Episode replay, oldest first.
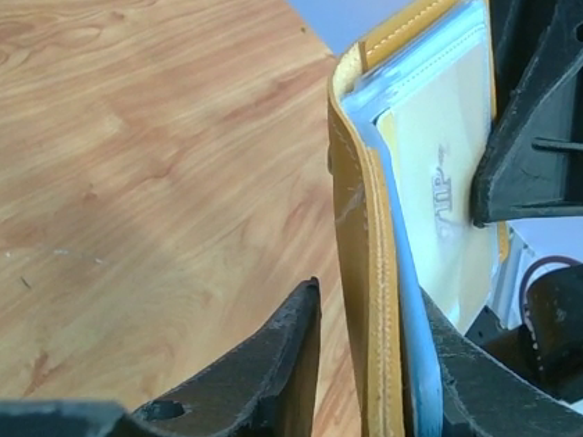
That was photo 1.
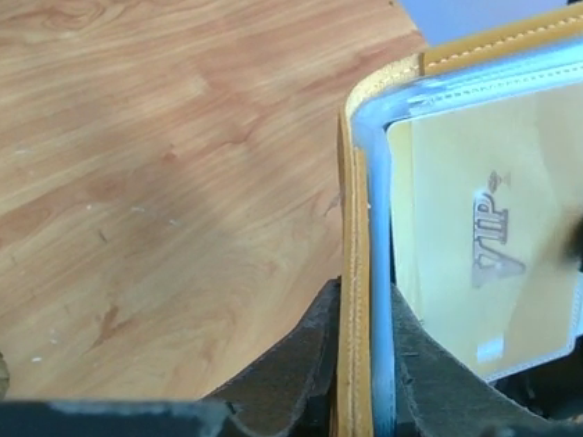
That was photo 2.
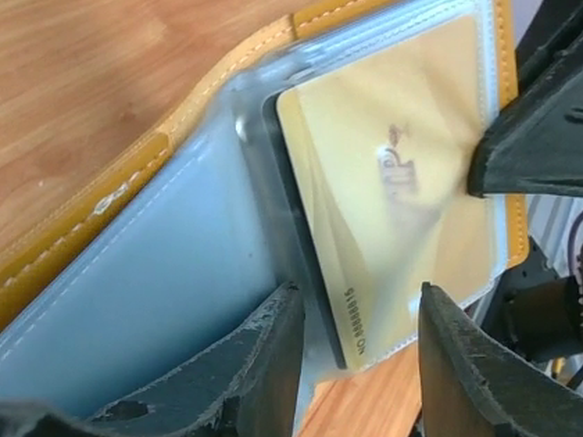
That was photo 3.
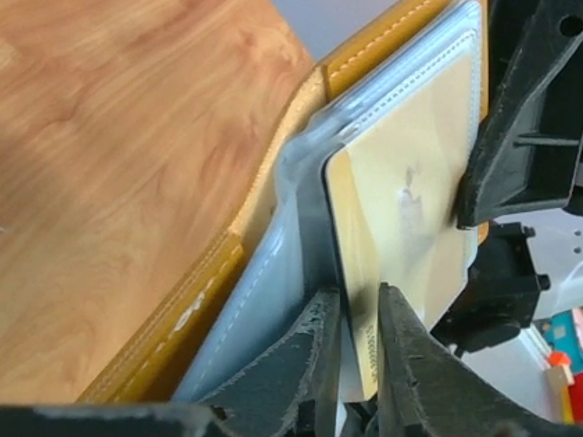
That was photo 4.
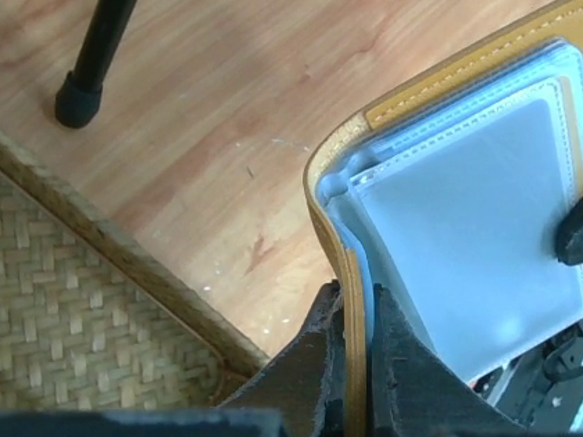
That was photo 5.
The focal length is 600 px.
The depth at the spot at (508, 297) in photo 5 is 0.162 meters.
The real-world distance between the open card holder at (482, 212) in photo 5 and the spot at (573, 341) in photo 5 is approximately 0.429 meters.
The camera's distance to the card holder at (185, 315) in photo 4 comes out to 0.104 meters.
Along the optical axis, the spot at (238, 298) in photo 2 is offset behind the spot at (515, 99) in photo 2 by 0.218 meters.
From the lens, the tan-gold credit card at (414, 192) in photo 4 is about 0.146 meters away.
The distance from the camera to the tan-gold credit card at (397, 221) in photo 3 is 0.142 meters.
